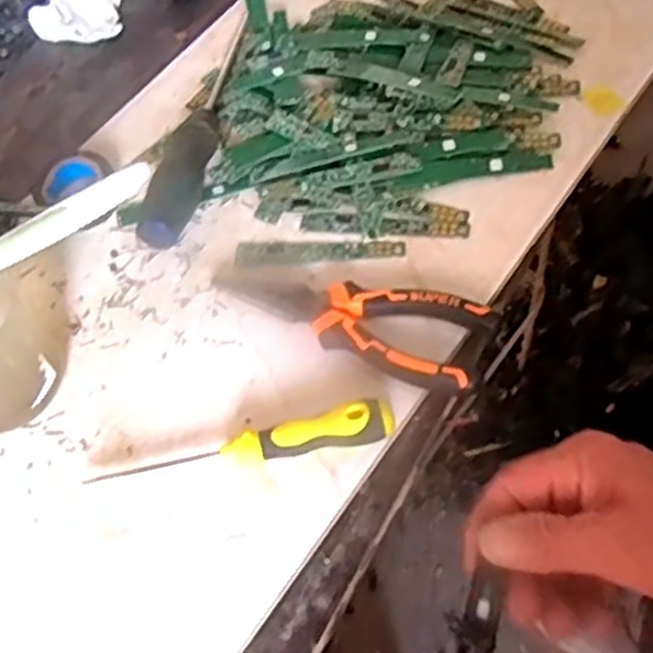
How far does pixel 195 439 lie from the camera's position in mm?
405

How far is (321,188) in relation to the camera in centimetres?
47.6

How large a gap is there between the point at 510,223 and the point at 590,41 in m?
0.161

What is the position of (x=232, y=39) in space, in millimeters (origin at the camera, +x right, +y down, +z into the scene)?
(-66, -203, 556)

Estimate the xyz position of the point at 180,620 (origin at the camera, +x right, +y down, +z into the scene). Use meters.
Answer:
(-0.067, 0.135, 0.357)

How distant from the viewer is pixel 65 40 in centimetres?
59.2

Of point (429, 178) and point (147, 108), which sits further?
point (147, 108)

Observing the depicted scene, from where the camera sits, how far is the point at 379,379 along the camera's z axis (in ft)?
1.345

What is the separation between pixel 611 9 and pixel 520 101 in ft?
0.364

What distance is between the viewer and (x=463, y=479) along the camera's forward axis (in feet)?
2.718

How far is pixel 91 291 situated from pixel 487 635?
0.286 metres

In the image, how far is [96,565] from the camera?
1.213ft

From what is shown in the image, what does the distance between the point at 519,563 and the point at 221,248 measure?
24.5 centimetres

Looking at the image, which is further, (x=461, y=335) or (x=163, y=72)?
(x=163, y=72)

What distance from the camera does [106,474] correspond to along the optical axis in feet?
1.292

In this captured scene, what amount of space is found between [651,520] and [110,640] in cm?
23.8

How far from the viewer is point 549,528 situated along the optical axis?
33.0cm

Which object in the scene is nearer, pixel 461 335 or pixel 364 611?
pixel 461 335

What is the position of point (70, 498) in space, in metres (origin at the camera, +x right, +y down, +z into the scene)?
(-0.128, 0.086, 0.389)

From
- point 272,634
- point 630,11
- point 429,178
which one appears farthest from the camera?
point 630,11

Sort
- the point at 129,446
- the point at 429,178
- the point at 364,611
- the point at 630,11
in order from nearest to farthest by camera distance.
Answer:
the point at 129,446 < the point at 429,178 < the point at 630,11 < the point at 364,611

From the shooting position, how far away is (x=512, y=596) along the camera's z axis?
0.344m

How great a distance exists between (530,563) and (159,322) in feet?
0.779
